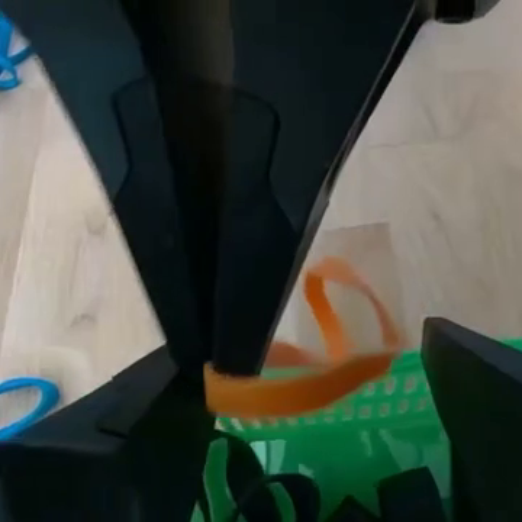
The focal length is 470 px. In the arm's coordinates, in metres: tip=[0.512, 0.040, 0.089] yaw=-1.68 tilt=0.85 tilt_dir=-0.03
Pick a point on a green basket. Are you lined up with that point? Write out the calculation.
Green basket: at (373, 437)
Going straight down, the gripper lands at: (322, 347)
Offset right in the image ≈ 0.017 m
Offset up in the image ≈ -0.009 m
Image right, in the arm's axes = (cos(yaw), sin(yaw)) = (cos(-1.68), sin(-1.68)) = (-0.109, -0.994)
Image up, in the arm's axes = (-sin(yaw), cos(yaw)) = (0.994, -0.109)
Move = offset right · image right + offset up · image up = 0.017 · (-0.109, -0.994) + (-0.009) · (0.994, -0.109) = (-0.011, -0.016) m
Target = tip + move = (0.512, 0.040) + (-0.011, -0.016) = (0.501, 0.024) m
Distance to move = √((-0.011)² + (-0.016)²) = 0.019 m
Lined up (within 0.02 m)? 0.019 < 0.02, so yes
